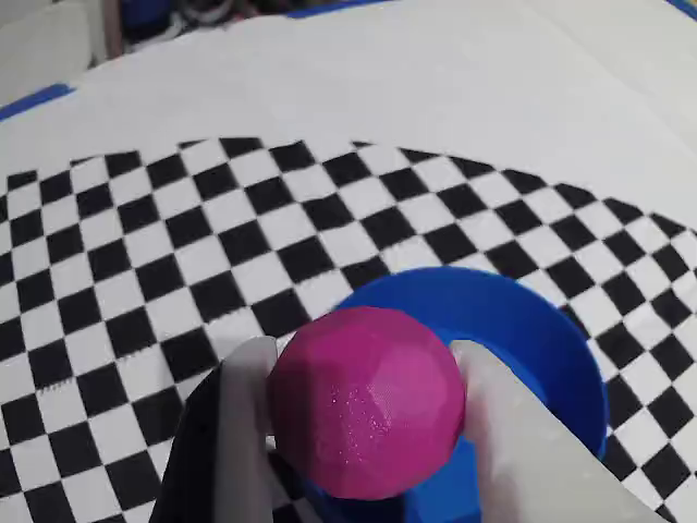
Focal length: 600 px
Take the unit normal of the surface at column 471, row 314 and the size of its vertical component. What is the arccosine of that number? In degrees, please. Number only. 90
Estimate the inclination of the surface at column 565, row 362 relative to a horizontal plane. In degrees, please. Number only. 87
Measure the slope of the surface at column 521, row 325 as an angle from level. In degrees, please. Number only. 88
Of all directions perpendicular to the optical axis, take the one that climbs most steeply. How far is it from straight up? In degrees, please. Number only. 53
